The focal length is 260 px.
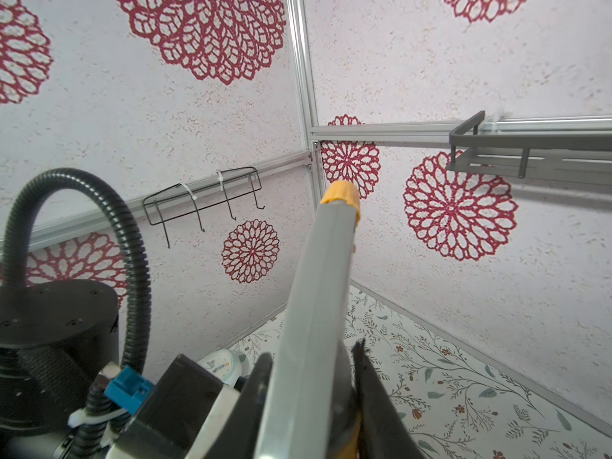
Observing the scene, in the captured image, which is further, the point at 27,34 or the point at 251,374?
the point at 27,34

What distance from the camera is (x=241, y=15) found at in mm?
556

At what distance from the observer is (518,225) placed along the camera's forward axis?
1.360 ft

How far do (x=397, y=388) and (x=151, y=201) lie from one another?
59.2 centimetres

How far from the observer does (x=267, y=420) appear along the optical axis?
0.054 m

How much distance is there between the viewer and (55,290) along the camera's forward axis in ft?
0.529

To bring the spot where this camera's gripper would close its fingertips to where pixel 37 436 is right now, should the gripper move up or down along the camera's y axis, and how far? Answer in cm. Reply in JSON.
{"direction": "down", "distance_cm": 5.8}

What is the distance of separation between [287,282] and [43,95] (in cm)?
63.8

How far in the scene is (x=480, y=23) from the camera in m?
0.357

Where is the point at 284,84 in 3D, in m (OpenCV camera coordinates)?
(-0.053, -0.345, 0.650)

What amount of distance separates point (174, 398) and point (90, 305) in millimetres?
90

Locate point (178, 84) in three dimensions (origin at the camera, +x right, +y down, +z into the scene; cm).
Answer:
(-25.5, -27.2, 51.8)

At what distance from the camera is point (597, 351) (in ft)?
1.279

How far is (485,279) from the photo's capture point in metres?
0.488

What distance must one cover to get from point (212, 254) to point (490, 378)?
635 millimetres

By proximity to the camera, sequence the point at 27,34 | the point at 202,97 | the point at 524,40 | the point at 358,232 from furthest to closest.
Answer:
the point at 358,232
the point at 202,97
the point at 27,34
the point at 524,40

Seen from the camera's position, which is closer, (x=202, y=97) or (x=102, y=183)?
(x=102, y=183)

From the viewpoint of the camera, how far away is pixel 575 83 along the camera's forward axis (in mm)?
306

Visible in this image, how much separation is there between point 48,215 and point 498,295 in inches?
32.37

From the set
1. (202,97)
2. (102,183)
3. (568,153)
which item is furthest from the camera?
(202,97)

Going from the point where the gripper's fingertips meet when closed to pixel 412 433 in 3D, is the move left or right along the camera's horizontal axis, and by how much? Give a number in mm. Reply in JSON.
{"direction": "right", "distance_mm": 174}

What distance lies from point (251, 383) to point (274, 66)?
0.688m

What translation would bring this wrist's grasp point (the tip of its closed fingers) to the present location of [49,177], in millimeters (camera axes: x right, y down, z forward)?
(-124, -72, 28)

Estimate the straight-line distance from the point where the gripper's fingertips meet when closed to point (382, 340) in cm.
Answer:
55.7

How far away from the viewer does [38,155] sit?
0.430 m

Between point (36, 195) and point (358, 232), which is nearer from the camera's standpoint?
point (36, 195)

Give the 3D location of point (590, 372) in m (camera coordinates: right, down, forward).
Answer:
(0.464, 0.217, 0.406)
